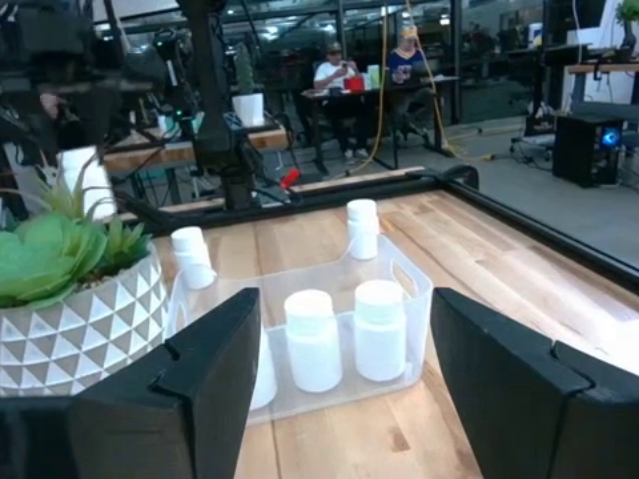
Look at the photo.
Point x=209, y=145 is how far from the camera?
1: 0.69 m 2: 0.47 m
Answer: 1
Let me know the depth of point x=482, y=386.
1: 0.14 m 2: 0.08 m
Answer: 2
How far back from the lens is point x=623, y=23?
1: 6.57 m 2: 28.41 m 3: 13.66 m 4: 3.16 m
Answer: 4
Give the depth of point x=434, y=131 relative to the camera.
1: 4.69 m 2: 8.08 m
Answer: 1
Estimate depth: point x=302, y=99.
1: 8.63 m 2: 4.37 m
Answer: 2
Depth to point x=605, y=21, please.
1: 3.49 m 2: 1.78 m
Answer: 1
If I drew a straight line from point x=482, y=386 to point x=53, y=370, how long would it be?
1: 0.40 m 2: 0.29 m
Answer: 2
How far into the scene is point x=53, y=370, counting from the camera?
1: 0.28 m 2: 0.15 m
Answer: 1
